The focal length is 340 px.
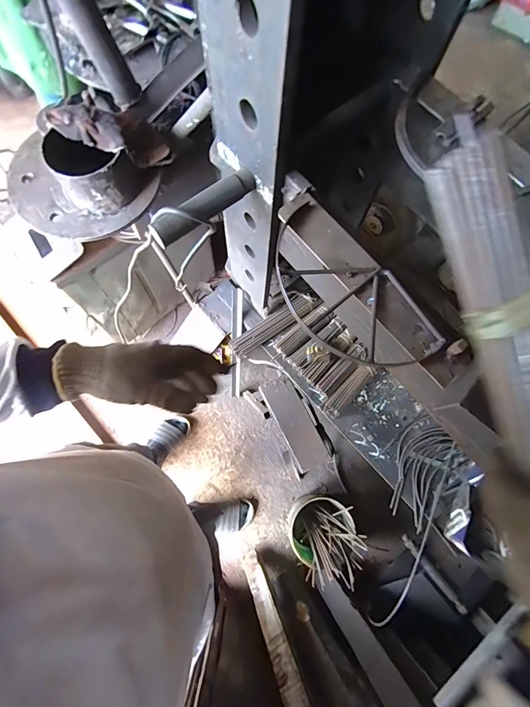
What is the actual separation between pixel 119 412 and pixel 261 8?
1248mm

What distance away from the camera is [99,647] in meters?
0.211

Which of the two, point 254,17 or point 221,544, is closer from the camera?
point 254,17

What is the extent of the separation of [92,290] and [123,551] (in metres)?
0.866

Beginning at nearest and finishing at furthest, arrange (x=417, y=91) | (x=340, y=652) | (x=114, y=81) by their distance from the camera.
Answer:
(x=417, y=91)
(x=114, y=81)
(x=340, y=652)

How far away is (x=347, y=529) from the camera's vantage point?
3.313ft

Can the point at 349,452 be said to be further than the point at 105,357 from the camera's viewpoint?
Yes

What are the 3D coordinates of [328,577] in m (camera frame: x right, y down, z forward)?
(0.173, 0.613, 0.930)

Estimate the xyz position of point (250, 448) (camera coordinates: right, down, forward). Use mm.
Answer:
(-52, 344, 1235)

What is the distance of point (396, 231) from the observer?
57.76 inches

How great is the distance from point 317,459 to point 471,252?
0.830m

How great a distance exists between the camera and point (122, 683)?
8.06 inches

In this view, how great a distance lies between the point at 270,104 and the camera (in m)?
0.348

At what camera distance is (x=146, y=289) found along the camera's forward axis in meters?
1.129

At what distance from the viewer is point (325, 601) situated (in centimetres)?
94.4

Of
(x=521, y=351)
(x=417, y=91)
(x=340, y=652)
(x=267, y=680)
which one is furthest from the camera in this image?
(x=267, y=680)

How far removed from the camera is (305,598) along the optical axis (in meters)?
0.981

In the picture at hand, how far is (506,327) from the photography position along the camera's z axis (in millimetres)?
212

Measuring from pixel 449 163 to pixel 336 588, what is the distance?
3.585 feet

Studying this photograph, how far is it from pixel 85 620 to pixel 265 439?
1.041 metres

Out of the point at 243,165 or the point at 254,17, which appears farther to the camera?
the point at 243,165

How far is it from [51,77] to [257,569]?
146.3 centimetres

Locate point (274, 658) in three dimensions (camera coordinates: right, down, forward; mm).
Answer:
(23, 739, 823)
